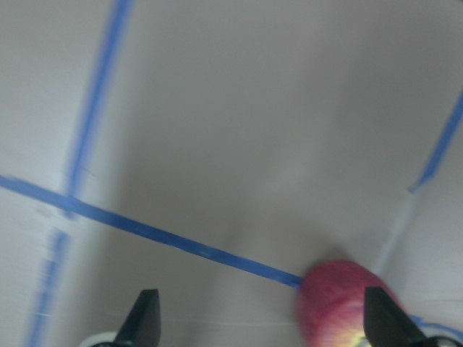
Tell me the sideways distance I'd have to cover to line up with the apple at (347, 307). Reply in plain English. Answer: For the apple at (347, 307): 6.4 cm right.
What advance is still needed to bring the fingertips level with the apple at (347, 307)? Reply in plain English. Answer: 6.3 cm forward.
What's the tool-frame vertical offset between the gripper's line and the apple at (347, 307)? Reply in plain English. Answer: 4.0 cm down.
